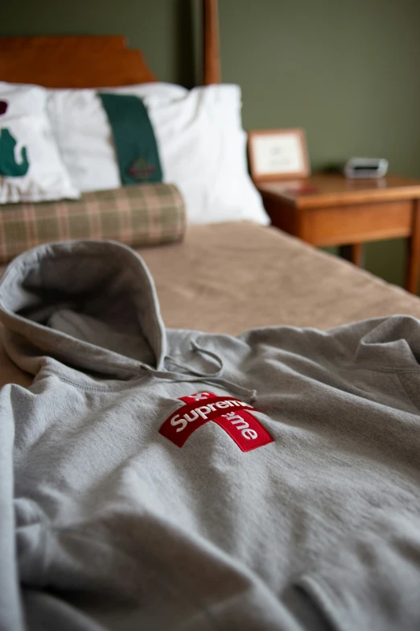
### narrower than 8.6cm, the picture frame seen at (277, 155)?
Nope

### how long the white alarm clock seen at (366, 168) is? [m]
Around 0.142m

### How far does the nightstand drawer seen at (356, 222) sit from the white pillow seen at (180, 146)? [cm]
Around 60.5cm

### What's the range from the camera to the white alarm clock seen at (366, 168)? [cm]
Around 271.8cm

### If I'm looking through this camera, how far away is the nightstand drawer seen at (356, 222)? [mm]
Around 2502mm

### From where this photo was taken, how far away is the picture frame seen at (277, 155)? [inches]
Around 108.1in

